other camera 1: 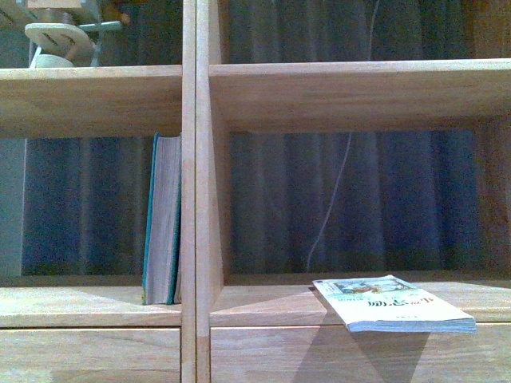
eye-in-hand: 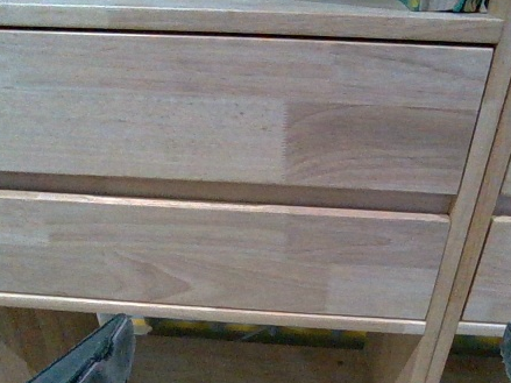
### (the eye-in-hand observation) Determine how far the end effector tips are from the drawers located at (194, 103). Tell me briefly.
approx 0.339 m

